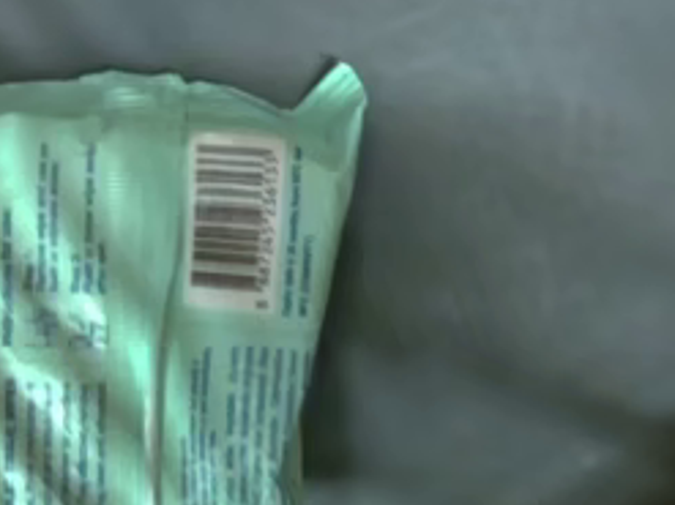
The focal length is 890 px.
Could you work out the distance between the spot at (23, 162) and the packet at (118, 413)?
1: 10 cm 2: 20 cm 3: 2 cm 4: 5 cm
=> 4
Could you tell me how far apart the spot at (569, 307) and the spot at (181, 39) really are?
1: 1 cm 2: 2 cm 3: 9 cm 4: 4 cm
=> 3
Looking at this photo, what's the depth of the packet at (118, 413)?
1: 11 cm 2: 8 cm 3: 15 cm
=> 3
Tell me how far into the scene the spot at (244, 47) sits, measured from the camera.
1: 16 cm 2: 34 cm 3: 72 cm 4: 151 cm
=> 1
